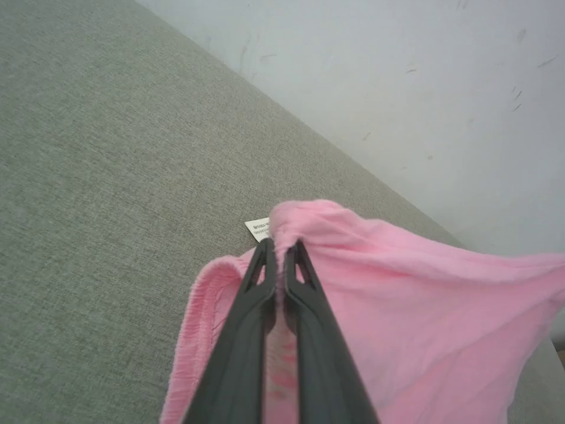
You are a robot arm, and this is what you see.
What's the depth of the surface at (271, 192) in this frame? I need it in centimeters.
25.4 centimeters.

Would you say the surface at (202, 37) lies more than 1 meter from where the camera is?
Nope.

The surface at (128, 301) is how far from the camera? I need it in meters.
0.156 meters.

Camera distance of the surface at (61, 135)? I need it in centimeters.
18.4 centimeters.

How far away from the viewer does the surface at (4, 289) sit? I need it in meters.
0.133 meters.

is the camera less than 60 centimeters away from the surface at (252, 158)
Yep.

